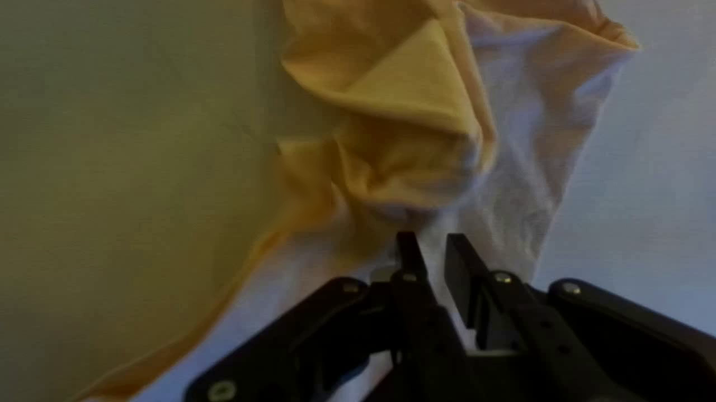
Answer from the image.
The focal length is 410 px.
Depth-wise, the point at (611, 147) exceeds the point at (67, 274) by 0.075 m.
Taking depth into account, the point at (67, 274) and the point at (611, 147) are 0.293 m apart.
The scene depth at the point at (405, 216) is 0.187 m.
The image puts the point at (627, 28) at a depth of 0.228 m.
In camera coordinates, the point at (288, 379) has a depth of 0.088 m.
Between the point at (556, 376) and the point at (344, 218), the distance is 0.116 m.
